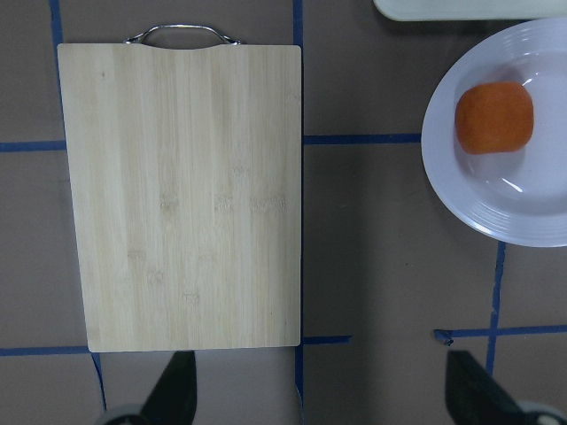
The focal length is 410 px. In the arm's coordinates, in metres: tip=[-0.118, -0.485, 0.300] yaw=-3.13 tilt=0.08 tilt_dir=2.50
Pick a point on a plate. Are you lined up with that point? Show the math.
Plate: at (508, 195)
Going straight down, the gripper lands at: (281, 223)
Error right in the image ~ 0.261 m
Error up in the image ~ 0.023 m
Image right, in the arm's axes = (cos(yaw), sin(yaw)) = (cos(-3.13), sin(-3.13)) = (-1.000, -0.012)
Image up, in the arm's axes = (-sin(yaw), cos(yaw)) = (0.012, -1.000)
Move = error right * image right + error up * image up = 0.261 * (-1.000, -0.012) + 0.023 * (0.012, -1.000) = (-0.261, -0.026) m
Goal = tip + move = (-0.118, -0.485) + (-0.261, -0.026) = (-0.379, -0.511) m
Distance to move = sqrt((-0.261)**2 + (-0.026)**2) = 0.262 m
Lined up (within 0.02 m)? 0.262 >= 0.02, so no
